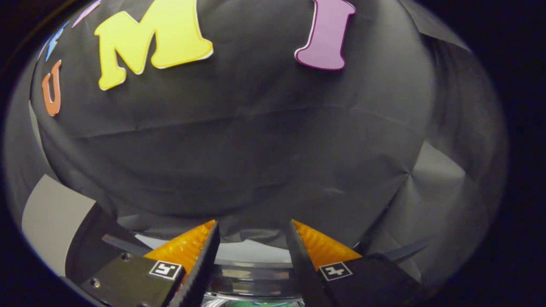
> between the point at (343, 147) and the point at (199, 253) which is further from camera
The point at (343, 147)
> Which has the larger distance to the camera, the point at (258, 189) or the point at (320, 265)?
The point at (258, 189)
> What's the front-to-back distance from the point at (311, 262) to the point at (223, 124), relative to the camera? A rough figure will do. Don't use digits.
Thirty-three centimetres
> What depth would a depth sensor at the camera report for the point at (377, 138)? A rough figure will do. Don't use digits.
Forty centimetres
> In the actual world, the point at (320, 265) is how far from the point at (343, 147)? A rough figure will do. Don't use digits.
Forty-two centimetres
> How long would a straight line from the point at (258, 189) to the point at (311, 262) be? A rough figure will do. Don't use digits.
Forty-eight centimetres
